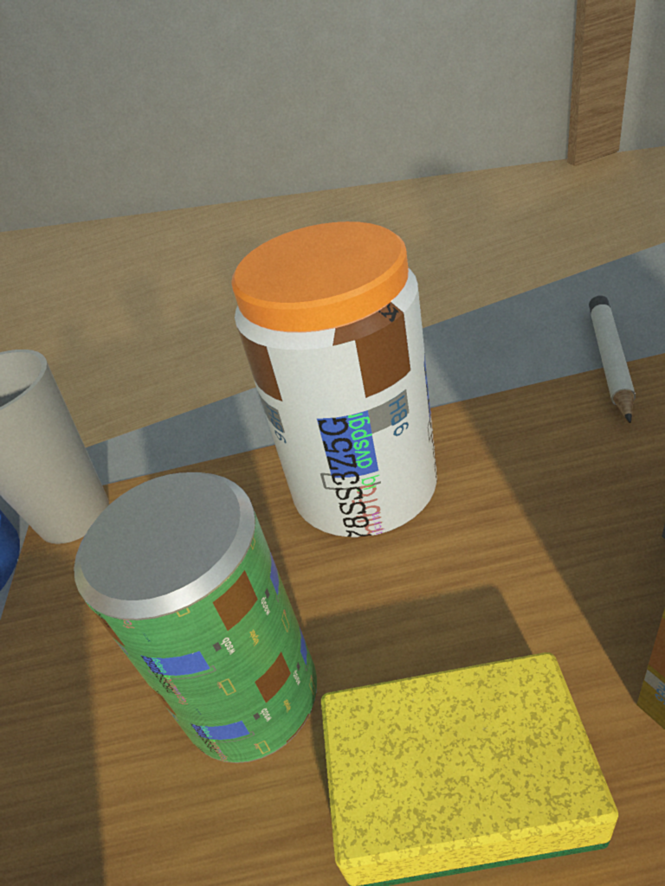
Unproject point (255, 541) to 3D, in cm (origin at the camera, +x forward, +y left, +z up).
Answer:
(22.2, 2.7, -3.5)

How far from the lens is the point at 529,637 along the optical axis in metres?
0.299

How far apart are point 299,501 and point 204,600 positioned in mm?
160

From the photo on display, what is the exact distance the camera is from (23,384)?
386mm

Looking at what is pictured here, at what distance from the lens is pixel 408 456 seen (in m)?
0.330

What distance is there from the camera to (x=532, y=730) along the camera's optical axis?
237mm

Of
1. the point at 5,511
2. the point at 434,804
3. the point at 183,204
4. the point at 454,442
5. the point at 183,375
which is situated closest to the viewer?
the point at 434,804

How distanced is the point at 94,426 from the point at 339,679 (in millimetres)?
1737

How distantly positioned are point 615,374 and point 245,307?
0.255m

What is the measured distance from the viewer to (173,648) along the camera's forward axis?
214mm

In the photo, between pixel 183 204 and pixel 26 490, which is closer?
pixel 26 490

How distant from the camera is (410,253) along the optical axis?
2.343 metres

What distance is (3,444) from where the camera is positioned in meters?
0.339

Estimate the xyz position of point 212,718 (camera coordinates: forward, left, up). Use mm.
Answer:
(248, 47, -108)

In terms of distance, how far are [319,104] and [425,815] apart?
9.783 feet

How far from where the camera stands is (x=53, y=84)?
2.842 m

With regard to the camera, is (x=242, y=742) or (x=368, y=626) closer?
(x=242, y=742)

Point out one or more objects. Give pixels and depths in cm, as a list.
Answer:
- marker (612, 356): 42.1 cm
- can (201, 612): 20.7 cm
